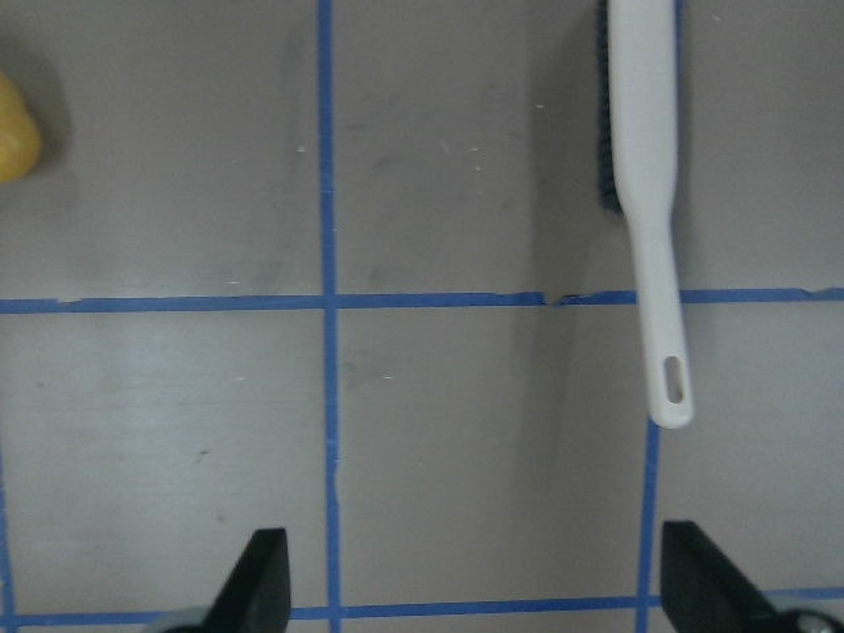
<question>How wide is the handle, so I know how far to open the claw?</question>
<answer>approximately 2.3cm</answer>
<question>How long is the handle please?</question>
<answer>approximately 12.5cm</answer>
<question>Work out how far the handle is from the camera's viewpoint.</question>
<answer>approximately 37.0cm</answer>
